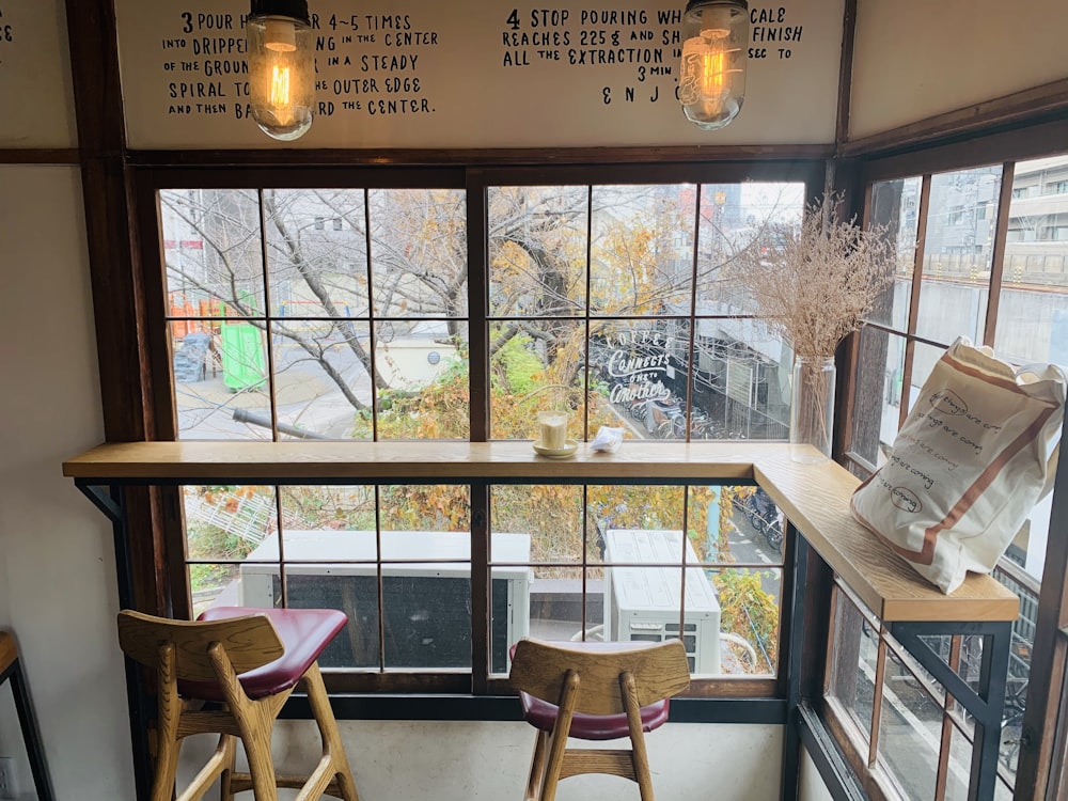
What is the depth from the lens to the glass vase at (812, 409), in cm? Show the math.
Opposite edges: (807, 360), (802, 461)
Physical size parallel to the image plane: about 27.0 cm
Size in pixels = sqrt((807 - 802)^2 + (461 - 360)^2) = 101 px
Focal length: about 790 px
Depth = focal length * physical size / size in pixels = 790 * 27.0 / 101 = 211.2 cm
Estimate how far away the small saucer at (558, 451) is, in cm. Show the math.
Opposite edges: (532, 448), (578, 449)
Physical size parallel to the image plane: about 12.9 cm
Size in pixels = sqrt((578 - 532)^2 + (449 - 448)^2) = 46 px
Depth = focal length * physical size / size in pixels = 790 * 12.9 / 46 = 221.5 cm
